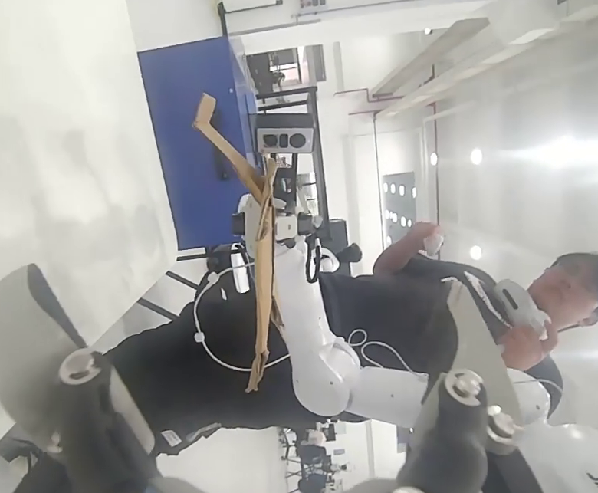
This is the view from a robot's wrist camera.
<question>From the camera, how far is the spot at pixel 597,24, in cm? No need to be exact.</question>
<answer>Around 460 centimeters.</answer>
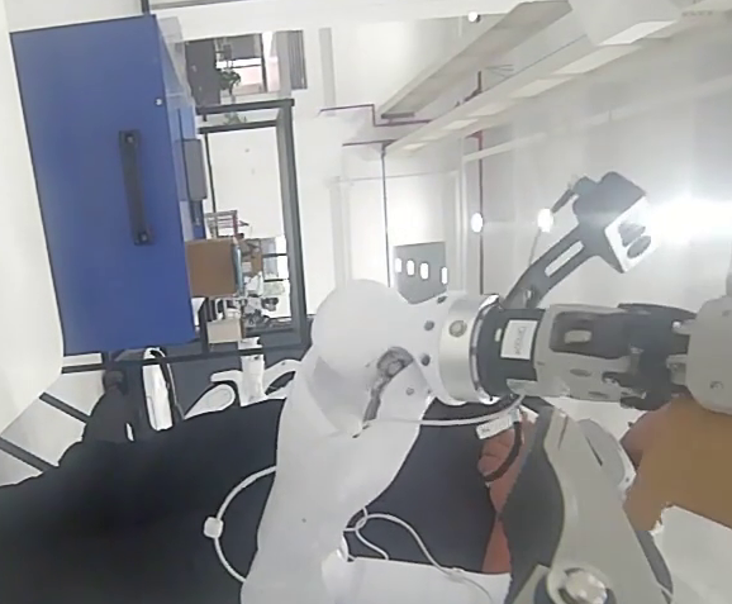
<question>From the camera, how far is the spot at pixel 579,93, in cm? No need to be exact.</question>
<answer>Around 699 centimeters.</answer>
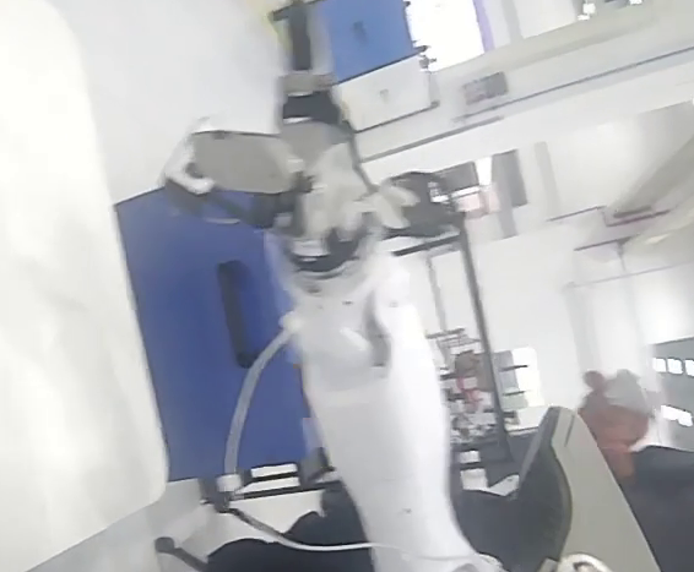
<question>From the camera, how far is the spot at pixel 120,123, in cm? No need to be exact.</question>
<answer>Around 221 centimeters.</answer>
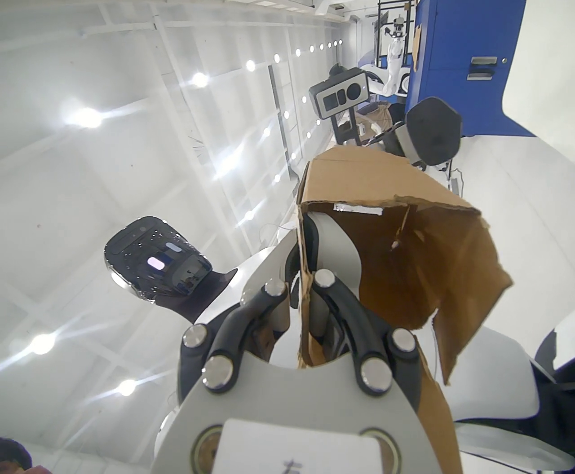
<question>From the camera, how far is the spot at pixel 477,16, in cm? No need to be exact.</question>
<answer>Around 80 centimeters.</answer>
